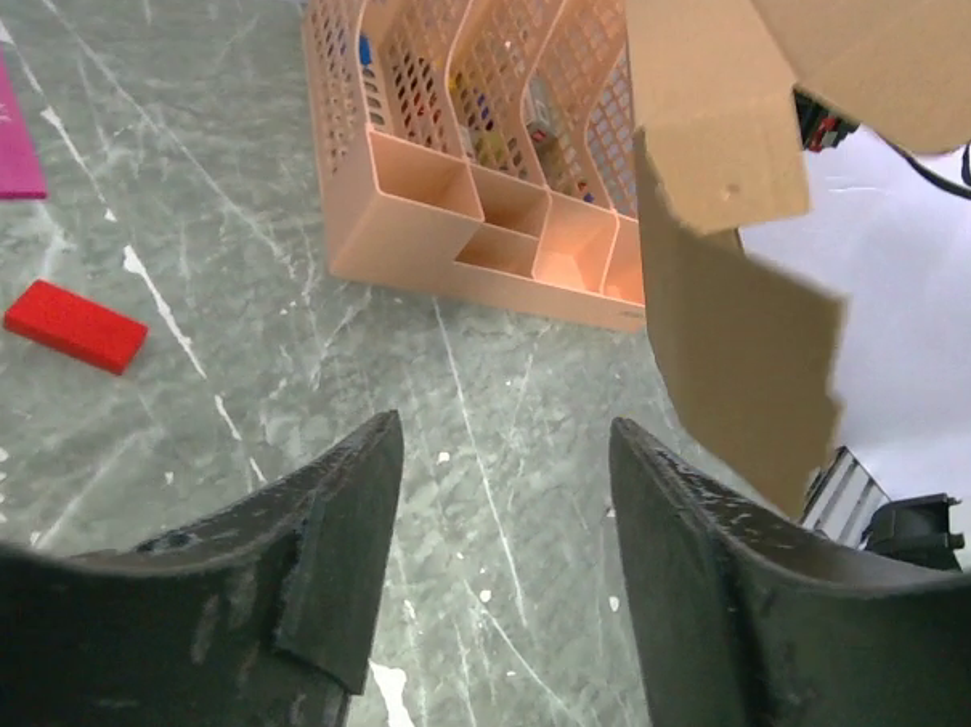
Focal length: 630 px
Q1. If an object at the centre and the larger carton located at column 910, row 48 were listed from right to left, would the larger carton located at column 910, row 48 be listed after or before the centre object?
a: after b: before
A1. b

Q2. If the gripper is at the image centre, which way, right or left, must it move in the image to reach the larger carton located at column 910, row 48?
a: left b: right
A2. b

